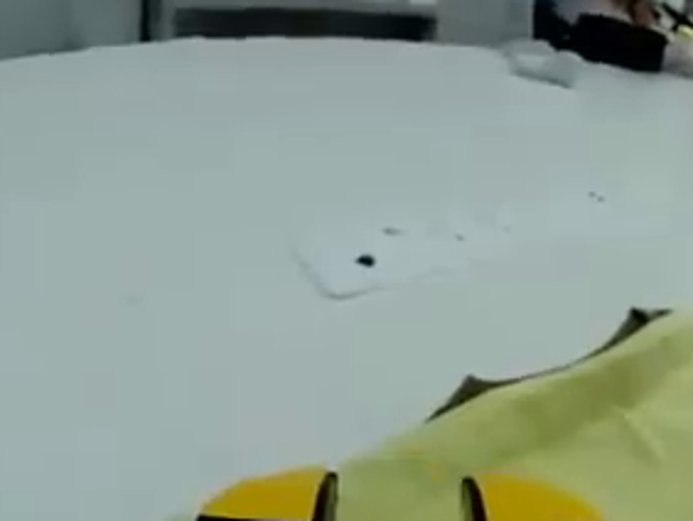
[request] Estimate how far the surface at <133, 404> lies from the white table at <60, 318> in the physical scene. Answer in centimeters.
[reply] 6.4
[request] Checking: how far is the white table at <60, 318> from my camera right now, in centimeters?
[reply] 21.0
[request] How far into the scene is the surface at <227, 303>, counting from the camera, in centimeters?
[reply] 23.5
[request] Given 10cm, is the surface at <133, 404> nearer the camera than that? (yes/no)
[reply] no
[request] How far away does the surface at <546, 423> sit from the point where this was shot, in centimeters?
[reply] 17.9
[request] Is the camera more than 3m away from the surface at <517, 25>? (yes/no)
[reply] no
